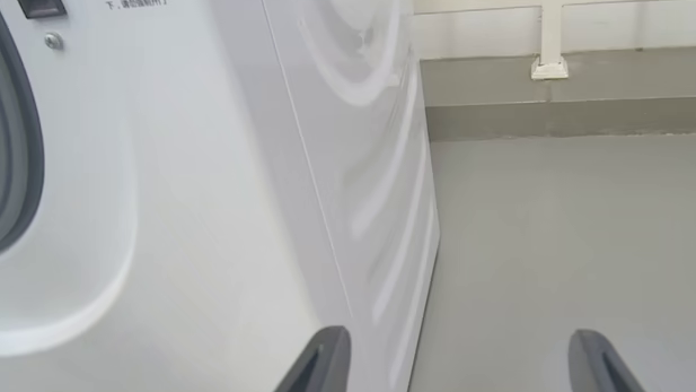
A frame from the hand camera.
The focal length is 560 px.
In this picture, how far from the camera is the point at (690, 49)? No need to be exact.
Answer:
around 106 centimeters
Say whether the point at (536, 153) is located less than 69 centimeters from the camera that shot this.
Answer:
nope
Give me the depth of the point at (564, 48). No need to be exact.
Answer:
around 111 centimeters
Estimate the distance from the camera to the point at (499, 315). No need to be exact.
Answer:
around 67 centimeters
